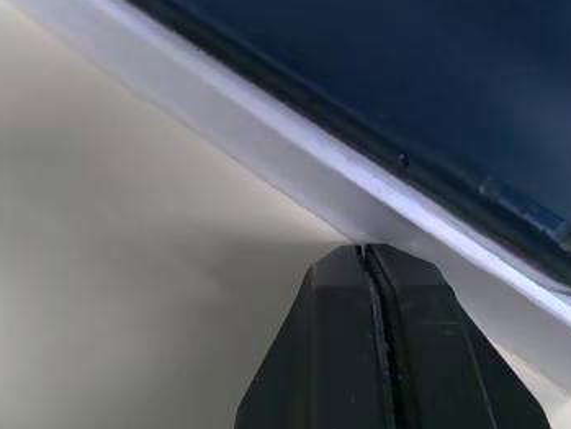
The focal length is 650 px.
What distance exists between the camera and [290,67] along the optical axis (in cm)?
9.2

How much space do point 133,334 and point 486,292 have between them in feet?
0.169

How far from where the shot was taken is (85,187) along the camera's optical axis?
107 mm

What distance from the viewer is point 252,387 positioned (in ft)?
0.222

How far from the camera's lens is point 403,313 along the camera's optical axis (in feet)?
0.231

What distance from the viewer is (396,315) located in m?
0.071

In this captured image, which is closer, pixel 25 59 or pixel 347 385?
pixel 347 385

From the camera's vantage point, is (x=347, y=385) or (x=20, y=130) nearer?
(x=347, y=385)

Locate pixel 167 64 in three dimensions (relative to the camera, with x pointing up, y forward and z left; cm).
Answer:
(2.3, 9.8, 1.8)

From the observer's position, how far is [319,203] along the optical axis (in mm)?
103

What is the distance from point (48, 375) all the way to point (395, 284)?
0.170ft

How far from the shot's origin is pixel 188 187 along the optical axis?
4.33 inches

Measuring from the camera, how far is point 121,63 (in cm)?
10.9

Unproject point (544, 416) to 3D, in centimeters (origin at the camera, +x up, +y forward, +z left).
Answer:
(-2.0, 6.2, -2.5)

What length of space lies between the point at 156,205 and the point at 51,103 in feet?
0.090

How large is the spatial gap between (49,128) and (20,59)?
16mm

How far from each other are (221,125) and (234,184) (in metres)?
0.012

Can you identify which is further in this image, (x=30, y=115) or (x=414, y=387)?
(x=30, y=115)

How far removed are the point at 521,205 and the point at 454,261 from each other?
12 mm

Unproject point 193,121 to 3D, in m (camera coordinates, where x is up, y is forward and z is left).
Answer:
(0.016, 0.108, 0.015)

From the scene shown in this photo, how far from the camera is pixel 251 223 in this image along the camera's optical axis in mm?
108
